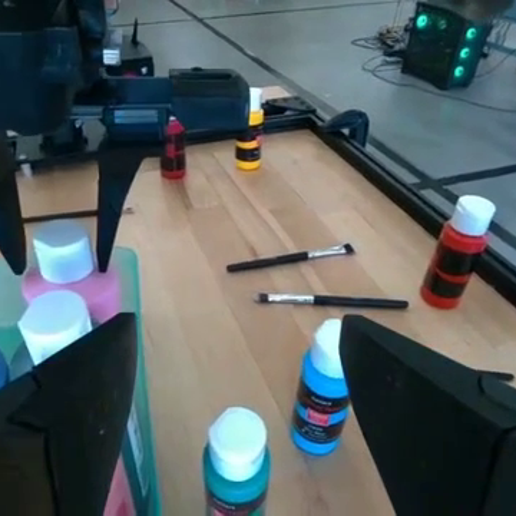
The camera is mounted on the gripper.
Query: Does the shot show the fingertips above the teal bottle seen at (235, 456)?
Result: yes
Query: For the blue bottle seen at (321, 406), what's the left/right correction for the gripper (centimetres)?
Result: 6.1 centimetres right
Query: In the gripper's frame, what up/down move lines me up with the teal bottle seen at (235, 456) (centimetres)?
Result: 10.1 centimetres down
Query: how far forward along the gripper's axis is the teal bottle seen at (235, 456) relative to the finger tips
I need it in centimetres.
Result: ~6.5 centimetres
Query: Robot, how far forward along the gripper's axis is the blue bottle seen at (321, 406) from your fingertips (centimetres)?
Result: ~12.9 centimetres
